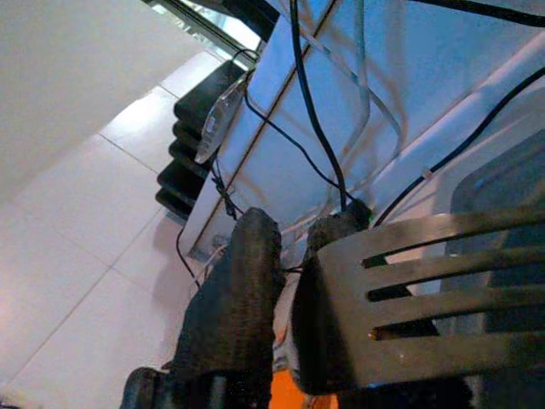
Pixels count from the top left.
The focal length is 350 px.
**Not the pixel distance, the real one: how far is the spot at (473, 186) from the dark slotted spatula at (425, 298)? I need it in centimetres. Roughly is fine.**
28 centimetres.

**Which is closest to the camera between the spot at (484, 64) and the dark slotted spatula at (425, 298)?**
The dark slotted spatula at (425, 298).

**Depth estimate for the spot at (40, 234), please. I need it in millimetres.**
754 millimetres.

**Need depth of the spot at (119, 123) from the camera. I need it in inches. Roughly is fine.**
38 inches.

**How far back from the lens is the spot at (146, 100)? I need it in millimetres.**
1028 millimetres.

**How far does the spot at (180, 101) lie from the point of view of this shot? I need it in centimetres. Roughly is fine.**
57 centimetres.

